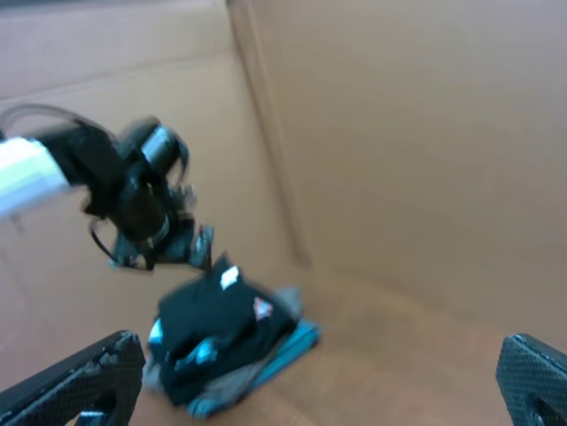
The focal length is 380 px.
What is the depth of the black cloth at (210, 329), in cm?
70.6
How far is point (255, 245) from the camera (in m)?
1.147
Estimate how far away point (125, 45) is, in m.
0.856
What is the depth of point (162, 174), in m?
0.479
